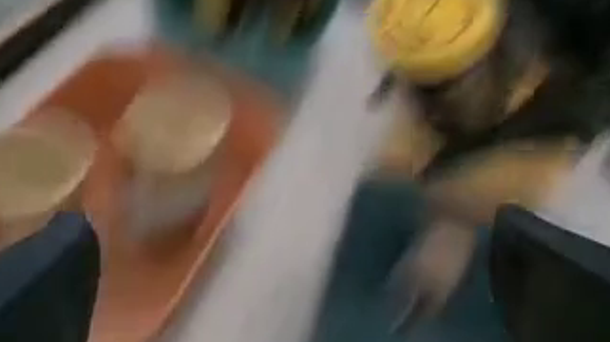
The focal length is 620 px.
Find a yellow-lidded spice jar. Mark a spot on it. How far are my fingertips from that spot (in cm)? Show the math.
Where the fingertips would meet: pixel (292, 241), depth ≈ 11.0 cm
Yellow-lidded spice jar: pixel (173, 126), depth ≈ 34.5 cm
Ahead = object depth - fingertip depth = 34.5 - 11.0 = 23.5 cm
Right of the fingertips ≈ -4.5 cm
Down from the fingertips ≈ -2.3 cm
Total distance = √(ahead² + right² + down²) = √(23.5² + (-4.5)² + (-2.3)²) = 24.0 cm
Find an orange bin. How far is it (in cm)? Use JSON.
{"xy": [151, 272], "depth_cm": 40.2}
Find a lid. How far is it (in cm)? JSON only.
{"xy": [439, 2], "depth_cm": 28.4}
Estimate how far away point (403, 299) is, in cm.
42.2
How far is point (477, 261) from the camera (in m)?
0.450
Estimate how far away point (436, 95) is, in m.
0.298
